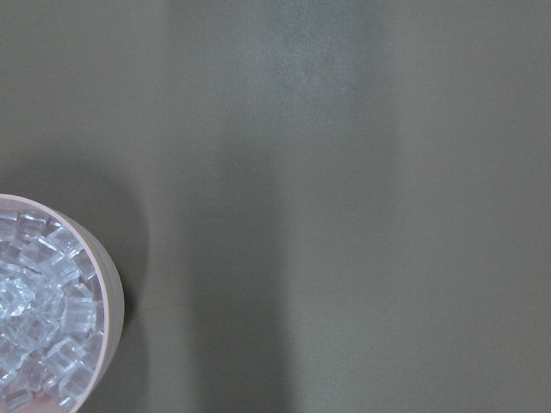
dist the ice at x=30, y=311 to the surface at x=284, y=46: 34 cm
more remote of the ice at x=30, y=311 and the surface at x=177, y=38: the surface at x=177, y=38
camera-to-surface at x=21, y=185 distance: 42 cm
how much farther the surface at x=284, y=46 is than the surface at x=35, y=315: 7 cm
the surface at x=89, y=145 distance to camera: 41 cm
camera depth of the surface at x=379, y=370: 37 cm
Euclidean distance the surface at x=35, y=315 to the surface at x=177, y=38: 30 cm
